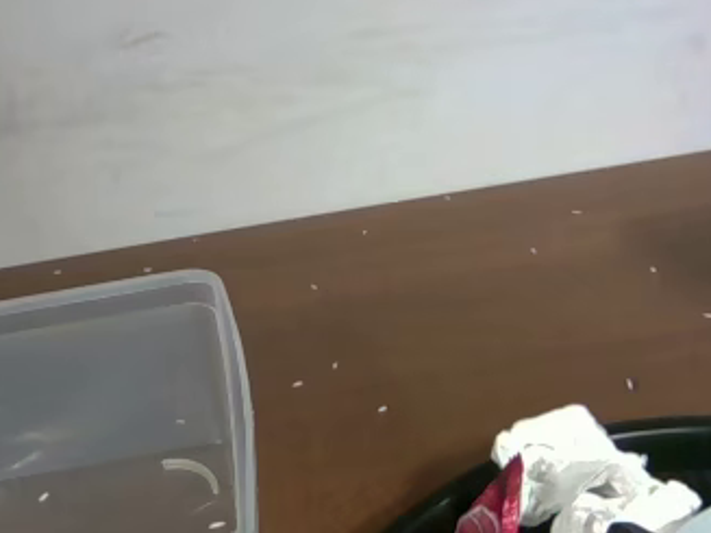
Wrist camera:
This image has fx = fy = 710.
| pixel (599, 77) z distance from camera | 25.1 inches |
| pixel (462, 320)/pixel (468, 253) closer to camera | Pixel (462, 320) |
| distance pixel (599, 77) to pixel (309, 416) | 16.4 inches |
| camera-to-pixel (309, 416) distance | 15.2 inches |
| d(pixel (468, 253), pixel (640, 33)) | 9.7 inches |
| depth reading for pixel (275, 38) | 22.4 inches |
